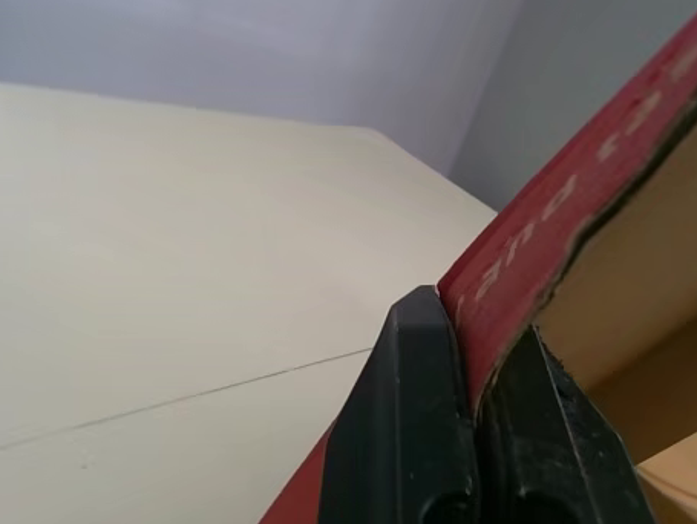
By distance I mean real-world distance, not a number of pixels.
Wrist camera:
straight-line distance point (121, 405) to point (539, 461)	25.2 centimetres
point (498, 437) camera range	6.1 centimetres
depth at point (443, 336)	7.2 centimetres
